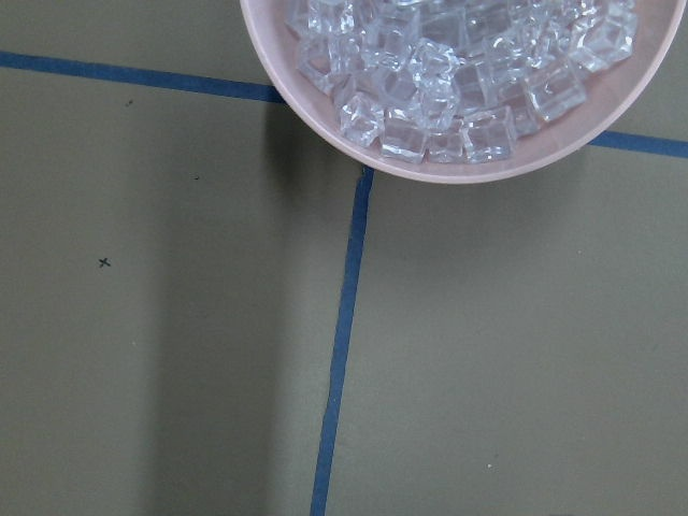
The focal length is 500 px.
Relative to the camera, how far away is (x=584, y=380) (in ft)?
1.096

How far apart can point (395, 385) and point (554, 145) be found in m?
0.185

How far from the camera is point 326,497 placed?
347 mm

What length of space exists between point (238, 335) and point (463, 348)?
0.153 meters

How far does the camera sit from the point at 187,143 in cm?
32.7

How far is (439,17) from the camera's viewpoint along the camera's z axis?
0.258 m

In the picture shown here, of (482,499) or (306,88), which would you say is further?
(482,499)

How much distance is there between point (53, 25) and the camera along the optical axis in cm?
32.3

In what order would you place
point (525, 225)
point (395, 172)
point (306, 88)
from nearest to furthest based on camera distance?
1. point (395, 172)
2. point (306, 88)
3. point (525, 225)

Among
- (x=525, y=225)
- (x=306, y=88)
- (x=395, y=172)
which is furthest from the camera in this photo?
(x=525, y=225)

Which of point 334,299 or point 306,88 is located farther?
point 334,299

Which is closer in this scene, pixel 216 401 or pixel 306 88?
pixel 306 88

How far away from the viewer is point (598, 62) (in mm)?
250

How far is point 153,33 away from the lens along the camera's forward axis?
1.053ft

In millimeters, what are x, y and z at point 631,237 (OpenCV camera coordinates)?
(187, -13, 324)

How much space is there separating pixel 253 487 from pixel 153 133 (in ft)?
0.825

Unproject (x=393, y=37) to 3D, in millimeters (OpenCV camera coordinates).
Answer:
(25, -114, 259)

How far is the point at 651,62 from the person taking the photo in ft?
0.736

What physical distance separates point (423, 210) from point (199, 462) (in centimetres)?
23.3

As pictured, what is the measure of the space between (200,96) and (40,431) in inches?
10.21

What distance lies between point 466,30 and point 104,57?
0.229 metres

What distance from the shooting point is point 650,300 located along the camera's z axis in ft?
1.074

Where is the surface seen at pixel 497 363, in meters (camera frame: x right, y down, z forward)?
(0.102, 0.072, 0.335)
